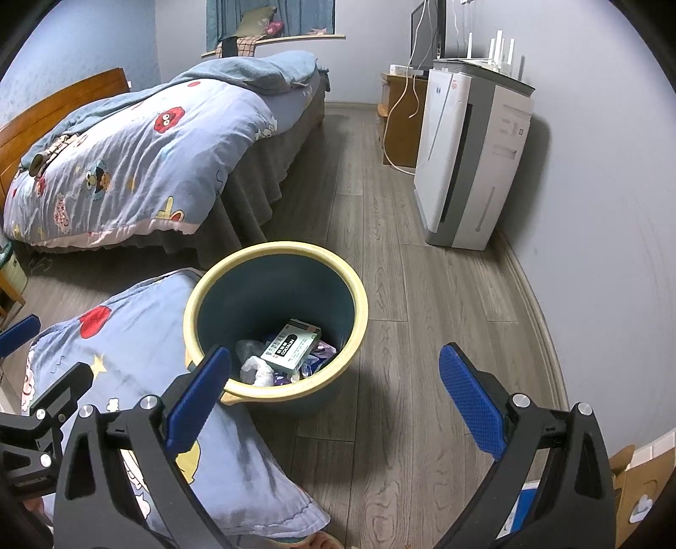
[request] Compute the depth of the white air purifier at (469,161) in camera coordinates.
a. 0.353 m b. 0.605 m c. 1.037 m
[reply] b.
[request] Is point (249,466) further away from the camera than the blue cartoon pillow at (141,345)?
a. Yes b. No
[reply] b.
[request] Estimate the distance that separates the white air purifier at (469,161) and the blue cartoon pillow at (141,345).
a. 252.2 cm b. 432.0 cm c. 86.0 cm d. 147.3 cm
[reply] c.
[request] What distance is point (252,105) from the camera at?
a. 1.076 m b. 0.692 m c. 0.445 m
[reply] c.
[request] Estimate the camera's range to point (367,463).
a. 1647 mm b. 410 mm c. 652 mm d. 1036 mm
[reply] b.
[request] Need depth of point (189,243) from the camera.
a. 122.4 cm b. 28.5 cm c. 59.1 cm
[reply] c.
